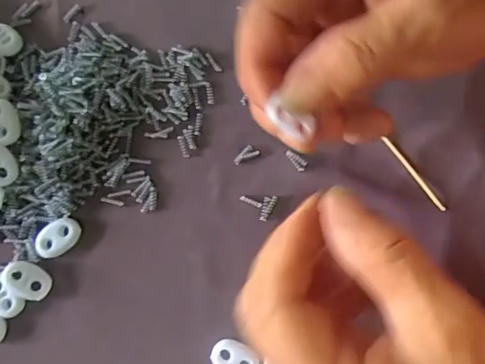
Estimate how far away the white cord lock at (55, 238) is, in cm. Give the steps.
Opposite edges: (36, 252), (79, 223)
Physical size ~ 2.6 cm
Size in pixels = sqrt((79 - 36)**2 + (252 - 223)**2) = 52 px
Focal length ~ 470 px
Distance = focal length * physical size / size in pixels = 470 * 2.6 / 52 = 23.5 cm
